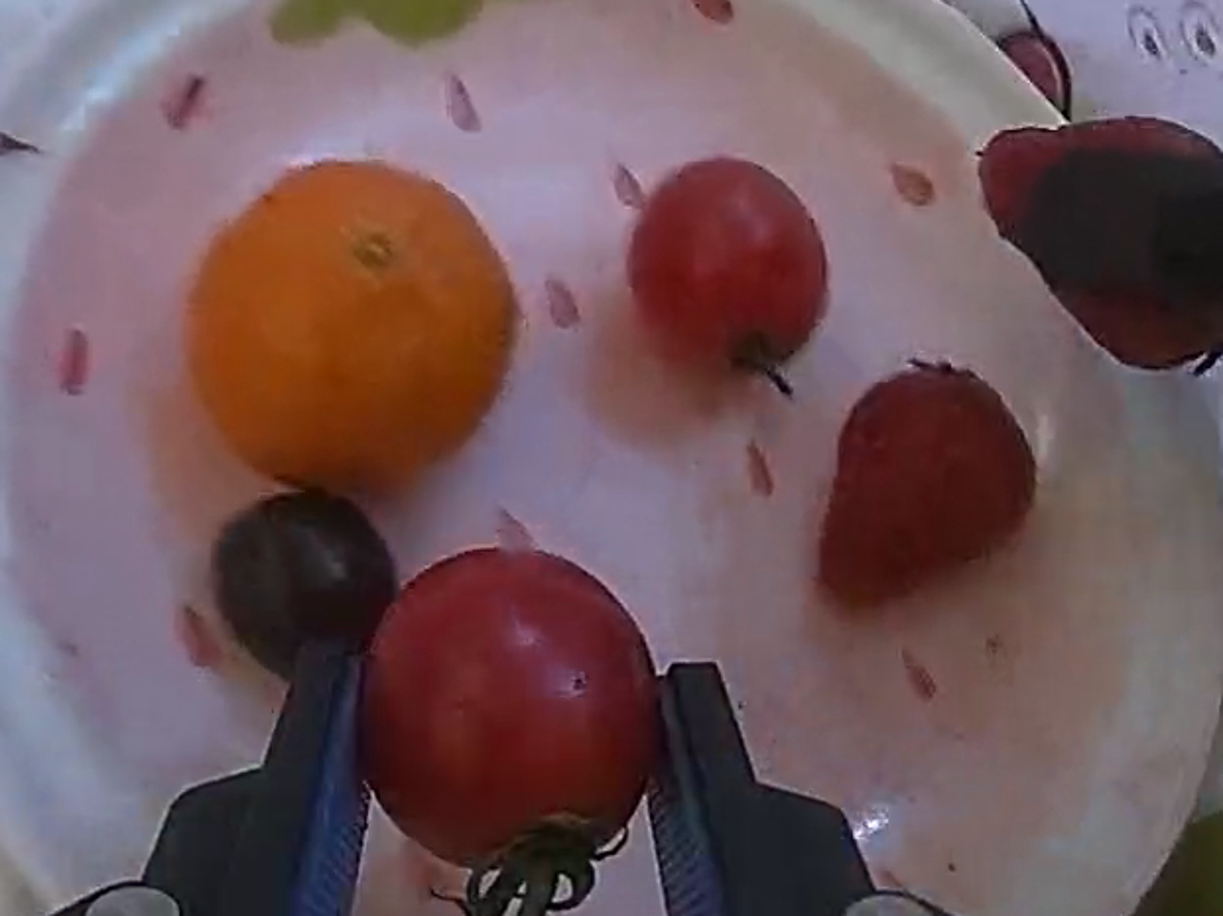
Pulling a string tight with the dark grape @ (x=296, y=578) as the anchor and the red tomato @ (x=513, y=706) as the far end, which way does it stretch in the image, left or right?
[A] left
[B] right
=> [B] right
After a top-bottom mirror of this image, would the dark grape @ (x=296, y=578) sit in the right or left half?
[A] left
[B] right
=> [A] left
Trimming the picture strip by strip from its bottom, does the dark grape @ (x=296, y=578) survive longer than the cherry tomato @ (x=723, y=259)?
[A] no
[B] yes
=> [A] no
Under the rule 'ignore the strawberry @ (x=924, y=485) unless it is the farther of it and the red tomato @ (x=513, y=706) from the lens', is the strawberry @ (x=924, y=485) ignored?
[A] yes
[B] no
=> [B] no
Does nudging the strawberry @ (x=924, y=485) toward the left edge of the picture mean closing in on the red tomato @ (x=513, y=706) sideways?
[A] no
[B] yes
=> [B] yes
